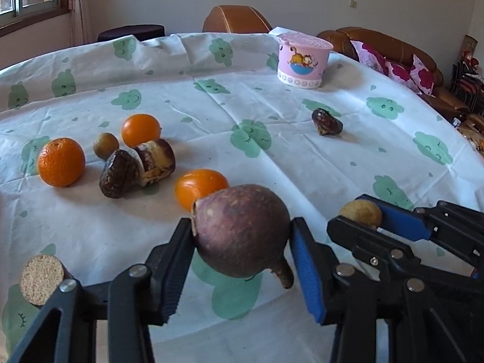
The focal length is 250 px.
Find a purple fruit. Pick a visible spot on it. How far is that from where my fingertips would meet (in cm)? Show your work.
Where the fingertips would meet: pixel (241, 225), depth ≈ 13.1 cm
Purple fruit: pixel (241, 232), depth ≈ 9.9 cm
Forward = object depth − fingertip depth = 9.9 − 13.1 = -3.2 cm
Right of the fingertips ≈ 0.0 cm
Down from the fingertips ≈ -0.5 cm
Total distance = √(forward² + right² + down²) = √((-3.2)² + 0.0² + (-0.5)²) = 3.2 cm
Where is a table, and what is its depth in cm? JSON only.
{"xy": [249, 112], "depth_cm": 30.9}
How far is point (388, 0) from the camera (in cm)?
219.5
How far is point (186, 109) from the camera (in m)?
0.298
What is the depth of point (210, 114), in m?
0.291
